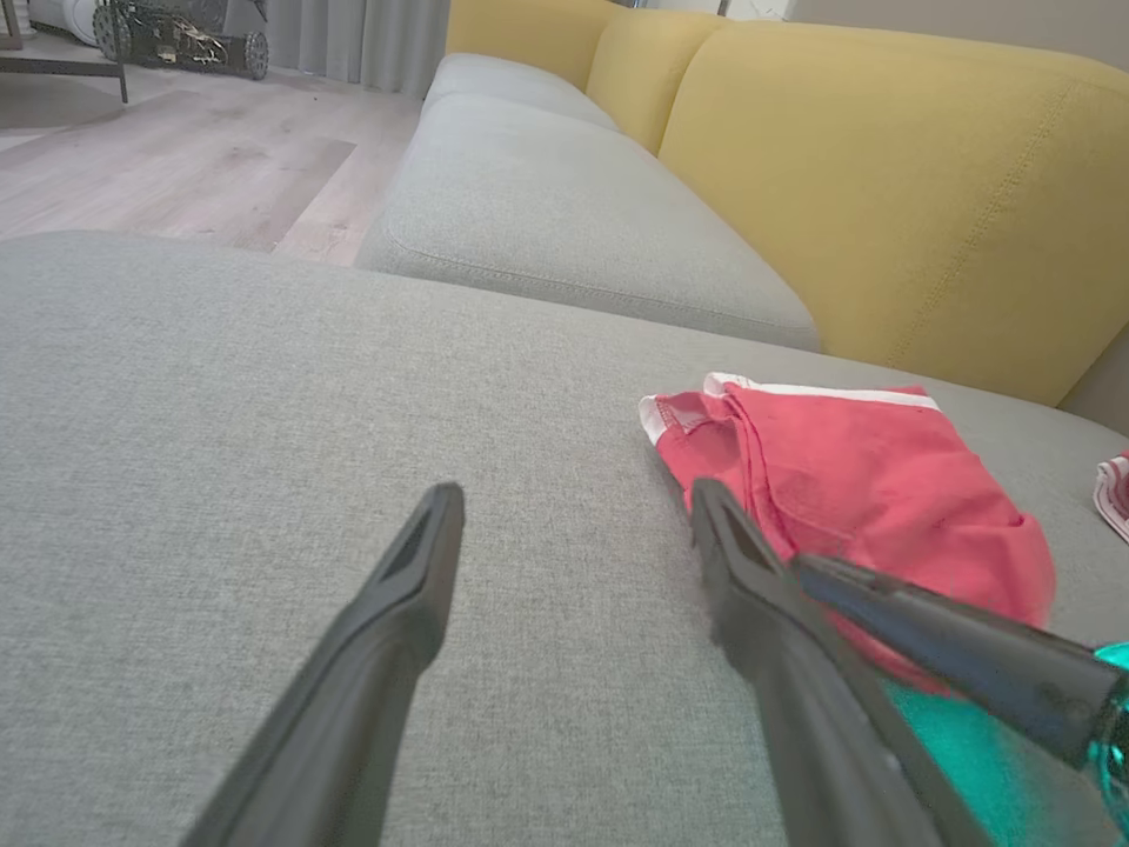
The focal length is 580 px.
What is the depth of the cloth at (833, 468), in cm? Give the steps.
Actual span ≈ 17.8 cm
Endpoints: (640, 417), (1037, 523)
Span in the image = sqrt((1037 - 640)^2 + (523 - 417)^2) = 411 px
Depth = focal length * actual span / span in the image = 580 * 17.8 / 411 = 25.1 cm
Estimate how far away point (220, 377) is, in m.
0.27
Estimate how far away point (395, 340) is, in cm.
33.5
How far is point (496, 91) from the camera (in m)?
1.51
